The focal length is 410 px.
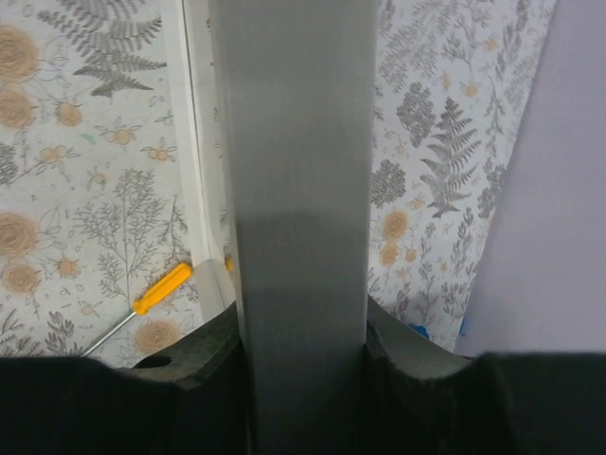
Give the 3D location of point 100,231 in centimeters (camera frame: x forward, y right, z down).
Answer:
(38.4, -18.9, 0.4)

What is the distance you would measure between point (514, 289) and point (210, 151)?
0.466 m

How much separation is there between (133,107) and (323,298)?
0.337 m

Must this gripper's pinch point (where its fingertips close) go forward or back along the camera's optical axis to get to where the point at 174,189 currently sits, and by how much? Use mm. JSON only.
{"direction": "forward", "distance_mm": 250}

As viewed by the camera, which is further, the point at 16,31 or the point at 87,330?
the point at 87,330

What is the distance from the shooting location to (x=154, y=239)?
407 mm

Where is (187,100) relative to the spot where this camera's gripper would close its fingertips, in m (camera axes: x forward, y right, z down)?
(0.228, -0.106, -0.136)

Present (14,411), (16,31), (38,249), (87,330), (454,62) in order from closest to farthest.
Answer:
(14,411) < (16,31) < (38,249) < (87,330) < (454,62)

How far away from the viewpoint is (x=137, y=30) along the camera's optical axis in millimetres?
344

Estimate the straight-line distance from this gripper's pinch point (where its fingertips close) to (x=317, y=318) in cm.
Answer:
6.3

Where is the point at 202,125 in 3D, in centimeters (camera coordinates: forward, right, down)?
(38.8, -9.5, -9.6)

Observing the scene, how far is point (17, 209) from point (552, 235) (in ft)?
1.979

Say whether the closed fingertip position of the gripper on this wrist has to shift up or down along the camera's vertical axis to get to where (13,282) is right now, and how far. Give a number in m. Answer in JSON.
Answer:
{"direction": "down", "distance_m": 0.030}

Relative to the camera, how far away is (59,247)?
0.373 m

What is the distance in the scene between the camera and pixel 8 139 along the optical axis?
33.2cm

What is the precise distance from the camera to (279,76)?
0.069m

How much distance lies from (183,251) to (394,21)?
1.087ft

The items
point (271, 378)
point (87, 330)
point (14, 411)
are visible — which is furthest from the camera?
point (87, 330)

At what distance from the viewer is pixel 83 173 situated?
362 millimetres

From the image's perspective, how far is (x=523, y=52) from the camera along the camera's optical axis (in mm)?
527

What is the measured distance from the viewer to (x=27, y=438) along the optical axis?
0.030 meters

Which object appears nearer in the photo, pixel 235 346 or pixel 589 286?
pixel 235 346

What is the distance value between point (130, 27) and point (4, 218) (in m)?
0.193

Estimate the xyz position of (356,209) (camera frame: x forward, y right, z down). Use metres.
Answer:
(0.080, 0.011, -0.004)

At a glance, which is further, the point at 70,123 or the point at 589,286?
the point at 589,286

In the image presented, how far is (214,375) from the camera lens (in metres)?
0.059

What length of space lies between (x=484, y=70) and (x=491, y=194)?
0.575 feet
